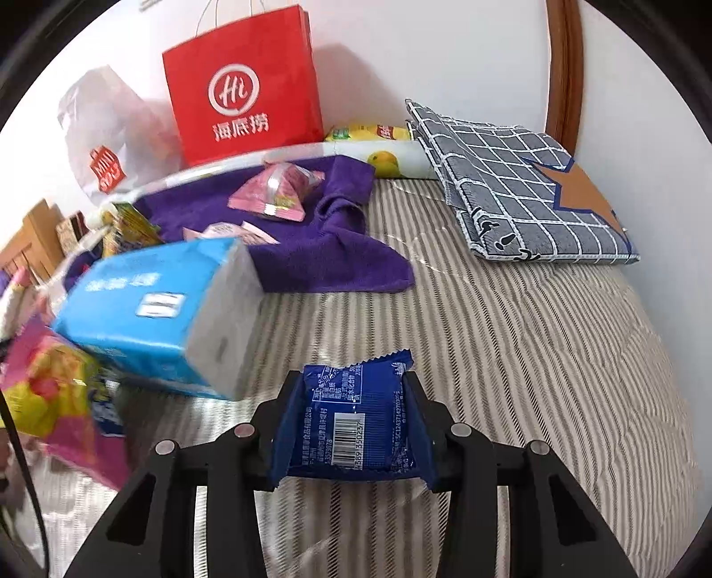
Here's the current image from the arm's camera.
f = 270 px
Report the depth value at the point at x=498, y=230. Use a full sentence. -> Along the camera's viewing axis, the point at x=498, y=230 is 19.3 cm out.
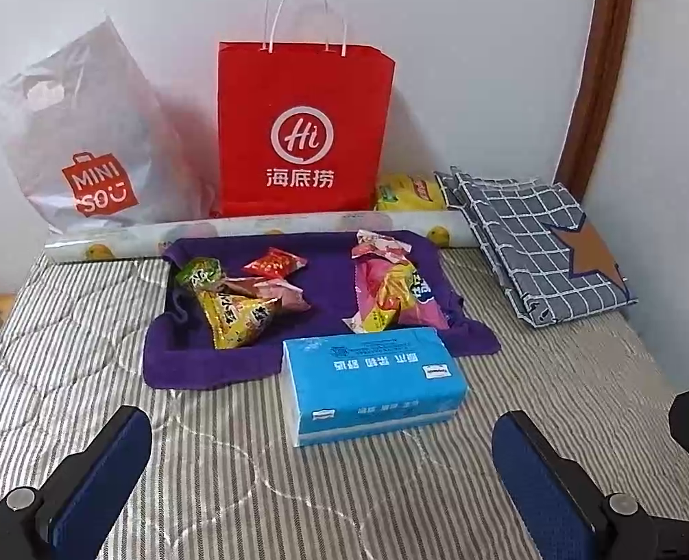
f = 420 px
Report the depth value at the point at x=411, y=268. Use a full sentence. -> Along the camera's viewing axis, the point at x=411, y=268 is 46.4 cm out.
